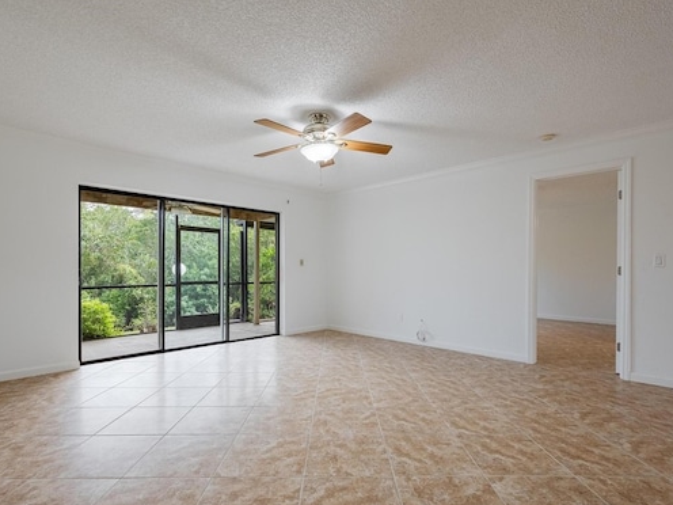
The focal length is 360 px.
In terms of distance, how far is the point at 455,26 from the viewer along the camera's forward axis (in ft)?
6.94

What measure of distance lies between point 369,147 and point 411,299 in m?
2.99

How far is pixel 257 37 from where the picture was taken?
7.27 ft

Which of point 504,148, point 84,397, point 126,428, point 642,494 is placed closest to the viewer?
point 642,494

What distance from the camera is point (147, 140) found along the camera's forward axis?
13.2 ft

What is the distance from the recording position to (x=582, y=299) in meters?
7.71

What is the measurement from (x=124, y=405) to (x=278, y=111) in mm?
2858

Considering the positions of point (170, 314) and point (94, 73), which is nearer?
point (94, 73)

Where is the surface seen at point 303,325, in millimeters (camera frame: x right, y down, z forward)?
(-592, 1307, 6377)

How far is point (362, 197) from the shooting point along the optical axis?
6.31 metres

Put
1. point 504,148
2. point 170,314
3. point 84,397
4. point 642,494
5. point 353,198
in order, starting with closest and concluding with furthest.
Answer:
point 642,494 < point 84,397 < point 504,148 < point 170,314 < point 353,198

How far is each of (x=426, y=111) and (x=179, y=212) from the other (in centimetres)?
368

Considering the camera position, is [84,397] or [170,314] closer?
[84,397]

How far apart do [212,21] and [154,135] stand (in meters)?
2.15

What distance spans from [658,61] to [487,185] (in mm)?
2377

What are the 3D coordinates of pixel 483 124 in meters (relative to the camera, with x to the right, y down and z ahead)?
(1.43, -1.24, 3.53)

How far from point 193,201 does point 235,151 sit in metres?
1.31

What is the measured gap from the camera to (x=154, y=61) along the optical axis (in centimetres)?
249

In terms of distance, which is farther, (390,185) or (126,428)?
(390,185)

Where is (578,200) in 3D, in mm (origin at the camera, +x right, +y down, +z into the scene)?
(5047, -1074, 7481)

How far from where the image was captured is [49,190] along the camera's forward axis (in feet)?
13.0

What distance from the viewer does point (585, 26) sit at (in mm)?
2109

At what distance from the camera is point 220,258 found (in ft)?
18.4
